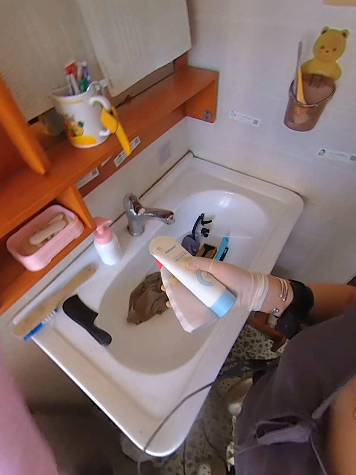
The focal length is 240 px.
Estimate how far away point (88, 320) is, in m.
0.607
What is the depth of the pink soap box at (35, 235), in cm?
50.2
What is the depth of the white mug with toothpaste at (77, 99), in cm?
45.0
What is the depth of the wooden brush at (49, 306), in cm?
63.2
